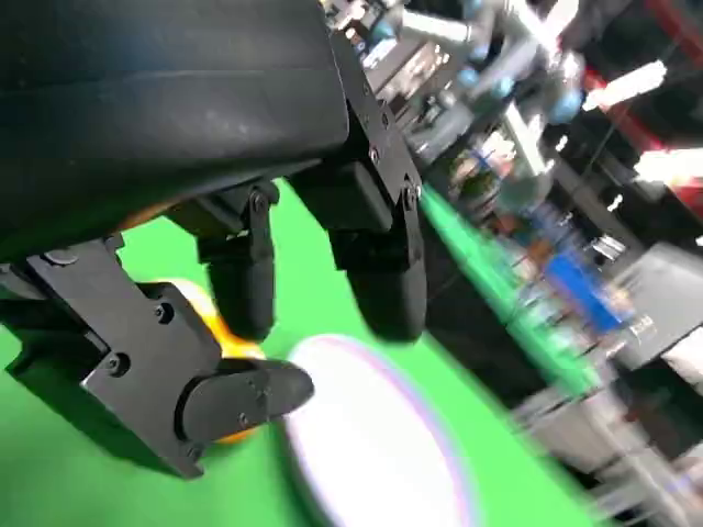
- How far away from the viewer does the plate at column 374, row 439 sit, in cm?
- 34.9 centimetres
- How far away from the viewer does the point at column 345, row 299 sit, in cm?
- 53.5 centimetres
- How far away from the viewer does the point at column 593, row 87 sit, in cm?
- 456.1 centimetres
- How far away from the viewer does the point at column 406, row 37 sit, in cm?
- 165.7 centimetres
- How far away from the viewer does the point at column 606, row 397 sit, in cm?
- 116.0 centimetres
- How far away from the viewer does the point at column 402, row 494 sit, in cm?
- 32.6 centimetres
